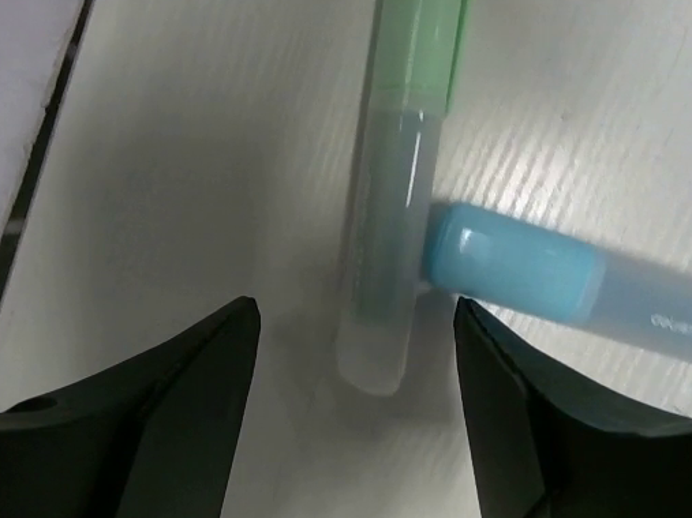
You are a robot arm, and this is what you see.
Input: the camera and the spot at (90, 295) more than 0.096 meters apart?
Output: yes
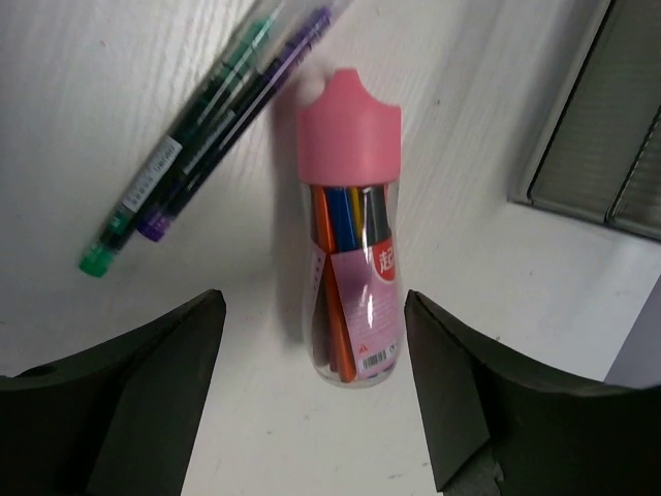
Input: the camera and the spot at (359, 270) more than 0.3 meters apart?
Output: no
